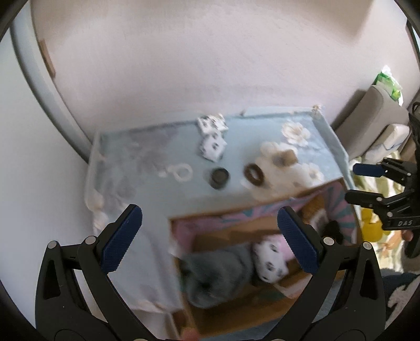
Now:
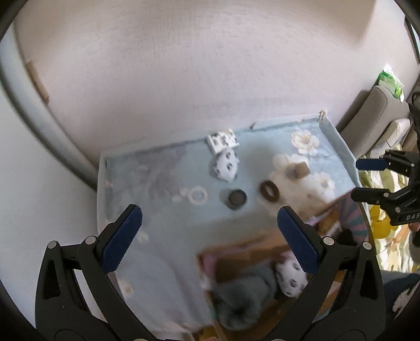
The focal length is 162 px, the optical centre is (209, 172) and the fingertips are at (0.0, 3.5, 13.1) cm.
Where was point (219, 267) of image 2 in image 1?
[196, 242]
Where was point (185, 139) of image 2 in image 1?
[176, 120]
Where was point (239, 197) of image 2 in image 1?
[222, 176]
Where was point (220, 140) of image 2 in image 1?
[209, 123]
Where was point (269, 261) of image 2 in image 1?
[249, 243]
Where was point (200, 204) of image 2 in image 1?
[184, 181]
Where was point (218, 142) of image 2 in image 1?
[207, 124]
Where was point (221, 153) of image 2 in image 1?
[209, 134]
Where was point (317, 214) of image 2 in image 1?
[298, 196]
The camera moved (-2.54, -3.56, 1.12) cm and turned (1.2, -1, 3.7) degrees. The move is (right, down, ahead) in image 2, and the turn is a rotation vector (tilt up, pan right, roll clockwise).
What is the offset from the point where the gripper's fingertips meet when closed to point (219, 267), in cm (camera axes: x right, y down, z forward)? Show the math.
Match in image 1: (196, 242)
Lens distortion: too large to triangulate
Estimated depth ≈ 24.6 cm
Right of the camera ≈ 1.6 cm
Down from the camera ≈ 16.5 cm
Offset = (right, down, depth) - fingertips = (1.6, 16.5, 24.6) - (0.0, 3.5, 13.1) = (1.6, 13.0, 11.5) cm
Would closing now pinch that exact spot? no
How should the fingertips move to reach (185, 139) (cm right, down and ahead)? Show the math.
Match in image 1: (176, 120)
Lens distortion: too large to triangulate
Estimated depth ≈ 36.5 cm
Right of the camera ≈ -5.7 cm
Down from the camera ≈ -7.5 cm
Offset = (right, down, depth) - fingertips = (-5.7, -7.5, 36.5) - (0.0, 3.5, 13.1) = (-5.7, -11.0, 23.4) cm
Would closing now pinch that exact spot? no
